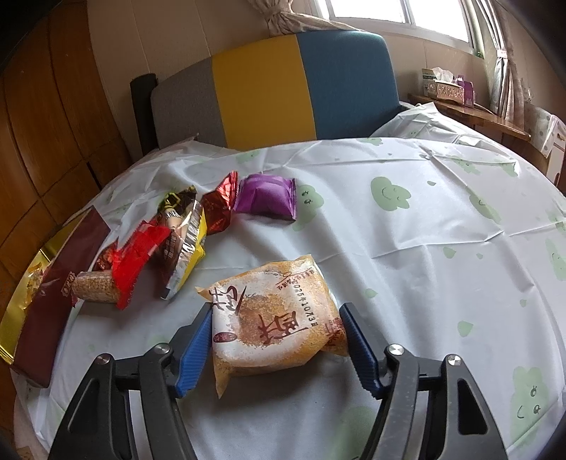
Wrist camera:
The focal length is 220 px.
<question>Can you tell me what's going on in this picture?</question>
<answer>A black gripper with blue finger pads is at a wrapped snack on a cloth-covered table, with more colourful packets, a box on its side and a striped chair back beyond it.</answer>
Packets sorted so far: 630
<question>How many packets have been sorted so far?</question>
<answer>So far, 630 packets have been sorted.</answer>
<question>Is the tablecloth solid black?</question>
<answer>No, the tablecloth is white with a pale green pattern.</answer>
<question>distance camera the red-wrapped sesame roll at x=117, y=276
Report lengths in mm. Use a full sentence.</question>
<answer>Seen from the camera, the red-wrapped sesame roll at x=117, y=276 lies at a depth of 133 mm.</answer>
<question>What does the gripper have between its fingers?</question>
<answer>It has a wrapped snack packet with orange-brown and clear packaging between its fingers.</answer>
